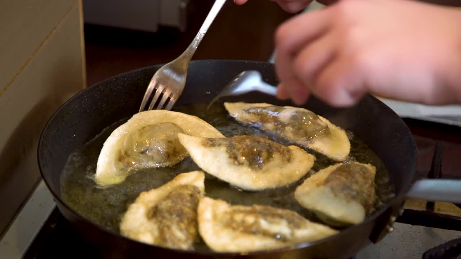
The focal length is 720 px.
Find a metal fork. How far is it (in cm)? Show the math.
Pixel: (245, 85)
Edge pixels: (208, 105), (274, 86)
Size in the image = sqrt((274 - 208)^2 + (105 - 86)^2) = 69 px
True size ≈ 6.5 cm
Distance from the camera = focal length * true size / size in the image = 720 * 6.5 / 69 = 67.8 cm
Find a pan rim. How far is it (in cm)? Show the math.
Pixel: (211, 252)
Edge pixels: (37, 153), (404, 194)
Size in the image = sqrt((404 - 37)^2 + (194 - 153)^2) = 369 px
True size ≈ 24.1 cm
Distance from the camera = focal length * true size / size in the image = 720 * 24.1 / 369 = 47.0 cm
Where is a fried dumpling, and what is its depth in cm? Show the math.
Pixel: (254, 227)
Edge pixels: (199, 223), (336, 232)
Size in the image = sqrt((336 - 199)^2 + (232 - 223)^2) = 137 px
True size ≈ 9.3 cm
Distance from the camera = focal length * true size / size in the image = 720 * 9.3 / 137 = 48.9 cm
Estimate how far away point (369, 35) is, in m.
0.41
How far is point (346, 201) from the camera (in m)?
0.51
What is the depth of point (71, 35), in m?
0.67
